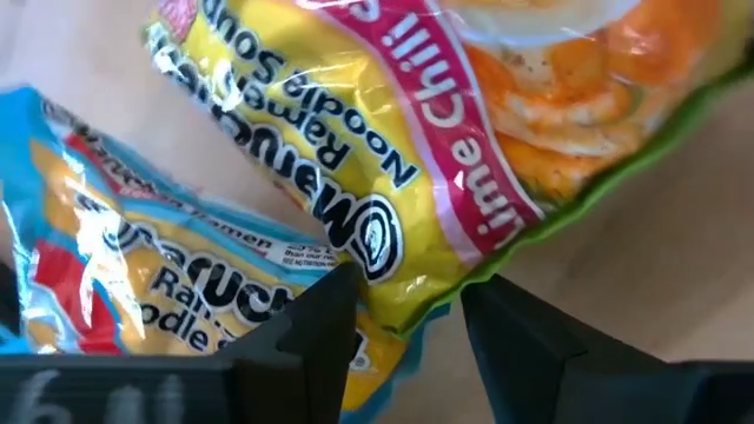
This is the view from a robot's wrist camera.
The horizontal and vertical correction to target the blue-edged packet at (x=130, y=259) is 0.084 meters to the left and 0.005 meters up.
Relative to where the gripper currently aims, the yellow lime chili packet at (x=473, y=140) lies 0.011 meters to the right and 0.042 meters up.
